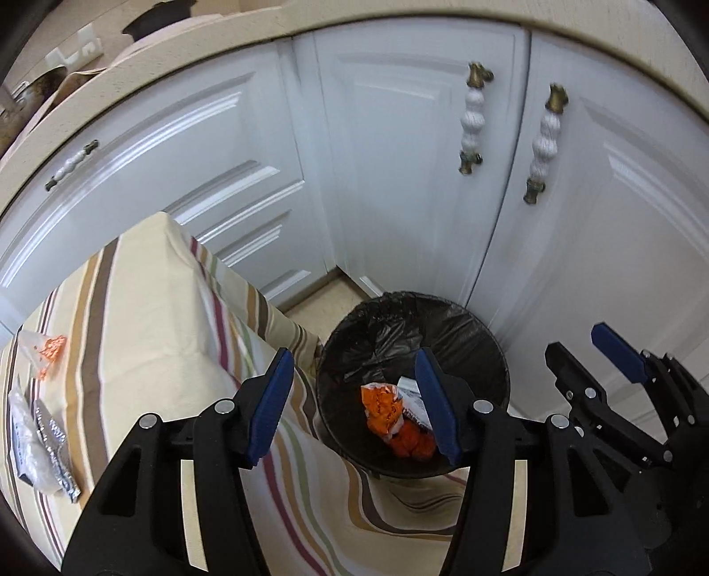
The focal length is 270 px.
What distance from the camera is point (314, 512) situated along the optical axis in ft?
0.491

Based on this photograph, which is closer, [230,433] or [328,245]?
[230,433]

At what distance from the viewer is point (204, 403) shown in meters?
0.125

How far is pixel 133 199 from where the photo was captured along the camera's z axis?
328mm

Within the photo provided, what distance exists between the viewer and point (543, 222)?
0.226m

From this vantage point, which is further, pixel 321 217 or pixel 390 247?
pixel 321 217

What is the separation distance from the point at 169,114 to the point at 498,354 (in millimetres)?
623

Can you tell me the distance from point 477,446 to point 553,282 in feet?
0.897

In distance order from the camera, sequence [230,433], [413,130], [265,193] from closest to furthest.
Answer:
[230,433], [413,130], [265,193]

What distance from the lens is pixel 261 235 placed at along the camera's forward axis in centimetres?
57.1

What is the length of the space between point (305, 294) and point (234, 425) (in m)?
0.742

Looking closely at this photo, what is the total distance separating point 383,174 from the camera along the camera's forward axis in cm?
39.9

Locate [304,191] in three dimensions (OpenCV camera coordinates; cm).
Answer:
(-11.2, -20.9, 57.0)

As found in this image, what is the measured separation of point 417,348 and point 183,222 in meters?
0.475

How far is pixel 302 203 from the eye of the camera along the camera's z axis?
0.589 metres

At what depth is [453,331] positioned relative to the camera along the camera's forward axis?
0.401 meters

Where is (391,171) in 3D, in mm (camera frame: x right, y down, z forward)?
(52, -170, 378)

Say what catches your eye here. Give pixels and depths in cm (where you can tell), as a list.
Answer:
- clear plastic bag [27, 434]
- silvery foil strip [56, 448]
- white wrapper [410, 390]
- orange-printed clear wrapper [47, 348]
- black-lined trash bin [483, 328]: 37.5 cm
- striped tablecloth [146, 319]: 15.4 cm
